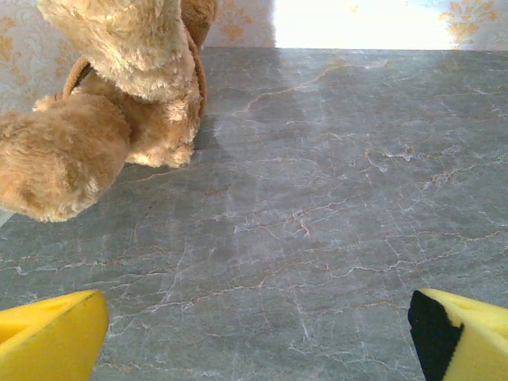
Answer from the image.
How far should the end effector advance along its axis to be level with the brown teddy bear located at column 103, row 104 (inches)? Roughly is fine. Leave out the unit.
5

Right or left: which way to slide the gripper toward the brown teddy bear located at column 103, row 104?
left

